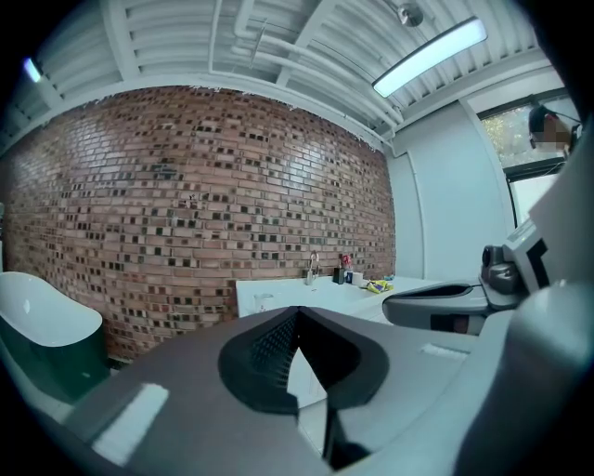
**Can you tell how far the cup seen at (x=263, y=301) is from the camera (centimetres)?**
Around 48.3 cm.

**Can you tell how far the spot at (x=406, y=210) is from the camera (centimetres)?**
Around 155.8 cm.

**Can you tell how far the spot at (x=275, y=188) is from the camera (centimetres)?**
Around 100.4 cm.

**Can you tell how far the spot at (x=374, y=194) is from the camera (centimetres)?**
Around 153.2 cm.

